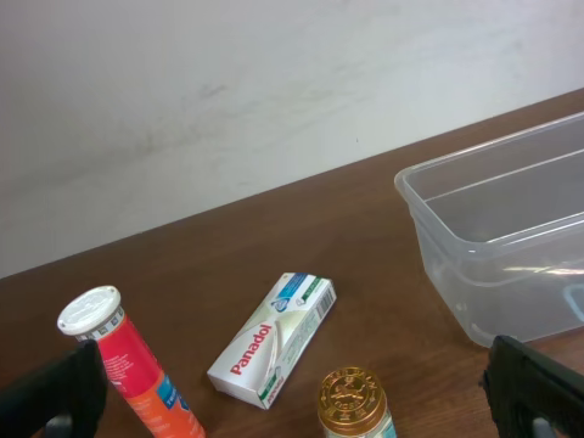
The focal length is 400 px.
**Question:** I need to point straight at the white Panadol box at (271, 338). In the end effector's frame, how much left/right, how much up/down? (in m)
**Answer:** It's 0.021 meters to the left and 0.145 meters down in the gripper's frame.

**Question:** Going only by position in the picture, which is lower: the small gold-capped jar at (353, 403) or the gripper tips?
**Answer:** In the picture, the small gold-capped jar at (353, 403) appears lower than the gripper tips.

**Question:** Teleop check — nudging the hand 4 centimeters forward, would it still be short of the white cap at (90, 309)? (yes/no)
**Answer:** Yes.

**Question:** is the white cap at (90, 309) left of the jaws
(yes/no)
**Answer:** Yes.

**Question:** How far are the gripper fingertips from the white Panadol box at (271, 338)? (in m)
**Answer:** About 0.219 meters straight-line.

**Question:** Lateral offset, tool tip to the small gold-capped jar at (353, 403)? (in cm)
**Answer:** Probably 2.9 centimeters to the right.

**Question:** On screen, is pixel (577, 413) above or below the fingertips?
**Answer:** In the photo, pixel (577, 413) is below the fingertips.

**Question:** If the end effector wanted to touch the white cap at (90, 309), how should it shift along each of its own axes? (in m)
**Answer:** In gripper coordinates, the offset from the fingertips to the white cap at (90, 309) is 0.107 meters to the left, 0.059 meters down and 0.090 meters forward.

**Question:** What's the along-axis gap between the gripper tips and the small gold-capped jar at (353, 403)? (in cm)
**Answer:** About 7.5 centimeters along the axis.

